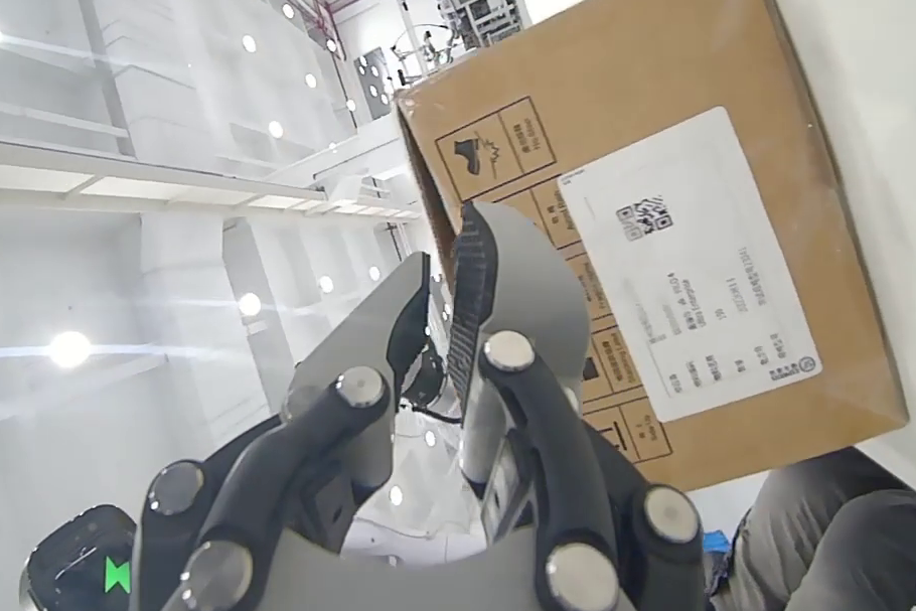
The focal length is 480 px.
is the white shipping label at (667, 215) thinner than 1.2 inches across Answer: No
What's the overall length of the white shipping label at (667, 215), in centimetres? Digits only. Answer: 12.8
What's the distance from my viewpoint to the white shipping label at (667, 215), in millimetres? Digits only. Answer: 209
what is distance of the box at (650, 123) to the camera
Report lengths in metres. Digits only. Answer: 0.204
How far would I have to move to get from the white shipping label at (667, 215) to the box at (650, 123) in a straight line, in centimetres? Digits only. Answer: 4.1
